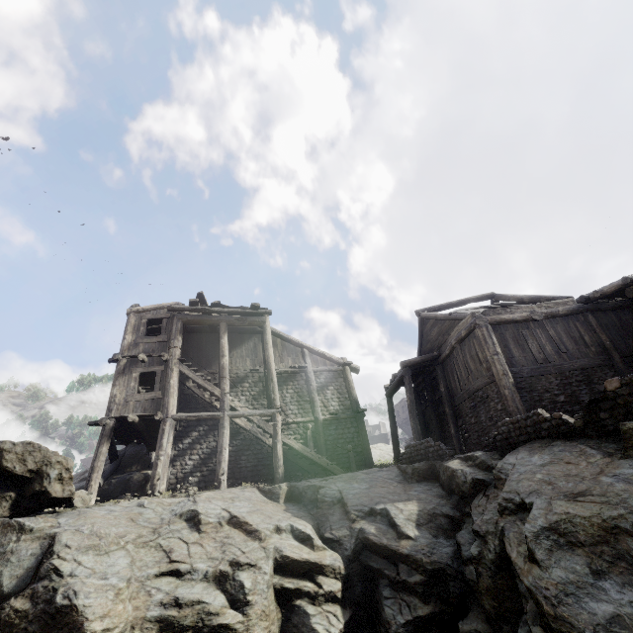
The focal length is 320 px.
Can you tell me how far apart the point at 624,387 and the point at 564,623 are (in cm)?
437

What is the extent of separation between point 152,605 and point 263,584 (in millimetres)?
2474

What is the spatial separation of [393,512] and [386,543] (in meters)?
0.90

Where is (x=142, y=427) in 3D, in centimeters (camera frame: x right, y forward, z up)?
(-791, 1442, -507)

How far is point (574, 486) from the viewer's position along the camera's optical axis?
19.5 ft

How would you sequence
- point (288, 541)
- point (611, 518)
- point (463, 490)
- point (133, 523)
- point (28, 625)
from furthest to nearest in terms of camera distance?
point (463, 490) > point (288, 541) > point (133, 523) > point (28, 625) > point (611, 518)

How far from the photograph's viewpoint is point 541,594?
4.82m

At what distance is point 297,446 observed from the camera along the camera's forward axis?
47.0 feet

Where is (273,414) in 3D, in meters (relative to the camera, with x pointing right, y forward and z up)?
(-2.01, 14.77, -4.59)

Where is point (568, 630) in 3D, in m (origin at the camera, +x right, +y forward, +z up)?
(3.47, 4.36, -4.33)

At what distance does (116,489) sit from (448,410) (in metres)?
15.6

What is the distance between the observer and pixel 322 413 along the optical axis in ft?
57.9

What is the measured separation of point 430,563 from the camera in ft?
27.1

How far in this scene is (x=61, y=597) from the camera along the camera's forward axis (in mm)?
5816

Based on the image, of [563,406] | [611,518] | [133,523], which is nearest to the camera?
[611,518]

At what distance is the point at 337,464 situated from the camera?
54.1 feet

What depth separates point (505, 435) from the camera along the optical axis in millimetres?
9555

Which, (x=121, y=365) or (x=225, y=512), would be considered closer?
(x=225, y=512)

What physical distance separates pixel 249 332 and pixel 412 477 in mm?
11695

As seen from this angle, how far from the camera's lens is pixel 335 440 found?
17031 millimetres

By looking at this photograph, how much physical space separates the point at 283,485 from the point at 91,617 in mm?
7147

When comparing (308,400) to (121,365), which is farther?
(308,400)

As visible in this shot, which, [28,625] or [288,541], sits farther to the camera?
[288,541]
